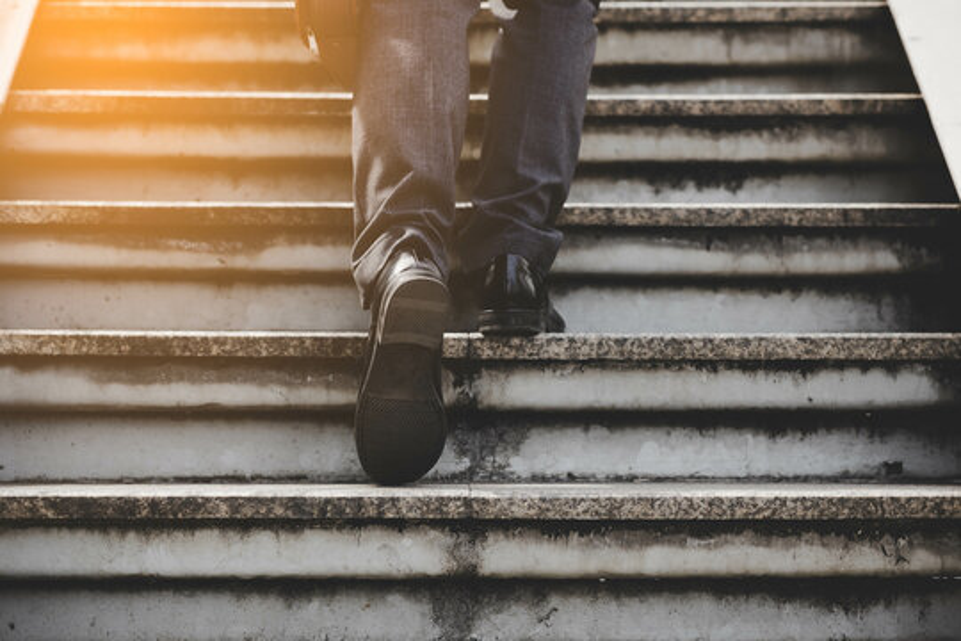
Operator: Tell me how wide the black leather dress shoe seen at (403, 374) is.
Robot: For the black leather dress shoe seen at (403, 374), the width is 0.09 m.
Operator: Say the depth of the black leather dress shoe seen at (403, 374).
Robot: The black leather dress shoe seen at (403, 374) sits 1.49 m from the camera.
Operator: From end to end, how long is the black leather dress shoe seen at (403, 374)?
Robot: Measured end to end, the black leather dress shoe seen at (403, 374) is approximately 0.27 m.
